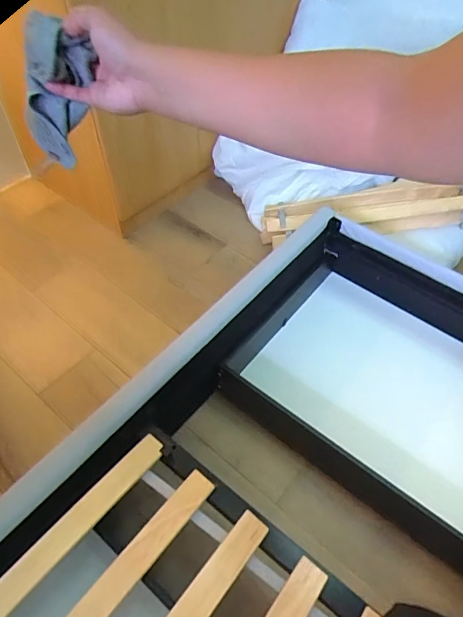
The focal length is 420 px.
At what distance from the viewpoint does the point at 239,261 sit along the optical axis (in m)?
1.42

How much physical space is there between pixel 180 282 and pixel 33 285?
1.417 feet

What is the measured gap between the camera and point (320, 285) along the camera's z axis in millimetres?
1293

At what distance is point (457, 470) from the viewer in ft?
3.57

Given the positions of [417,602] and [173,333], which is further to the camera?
[173,333]

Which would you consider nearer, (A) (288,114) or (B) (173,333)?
(A) (288,114)

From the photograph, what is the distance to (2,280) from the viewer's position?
4.084 ft

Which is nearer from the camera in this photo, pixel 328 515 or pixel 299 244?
pixel 328 515

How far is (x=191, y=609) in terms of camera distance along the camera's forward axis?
63.3 centimetres

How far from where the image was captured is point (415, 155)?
30.0 cm

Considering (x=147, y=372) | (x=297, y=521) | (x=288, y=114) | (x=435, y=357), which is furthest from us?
(x=435, y=357)

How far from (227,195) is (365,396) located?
855 millimetres

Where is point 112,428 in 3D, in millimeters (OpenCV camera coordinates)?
(-217, 219, 765)

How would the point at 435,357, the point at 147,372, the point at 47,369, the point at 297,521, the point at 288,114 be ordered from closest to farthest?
the point at 288,114 → the point at 147,372 → the point at 297,521 → the point at 47,369 → the point at 435,357

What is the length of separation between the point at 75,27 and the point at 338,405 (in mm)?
1058

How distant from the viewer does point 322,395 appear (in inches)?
46.52

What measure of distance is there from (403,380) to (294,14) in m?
1.29

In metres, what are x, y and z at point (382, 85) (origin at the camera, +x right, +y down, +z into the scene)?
(0.109, -0.161, 0.295)

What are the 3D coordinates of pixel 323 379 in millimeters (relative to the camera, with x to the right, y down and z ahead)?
(268, 208, 1204)

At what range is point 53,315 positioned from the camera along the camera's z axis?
3.918ft

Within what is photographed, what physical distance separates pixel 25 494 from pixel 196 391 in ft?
1.42

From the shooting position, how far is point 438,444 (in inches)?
44.38

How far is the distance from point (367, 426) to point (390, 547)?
29.6cm
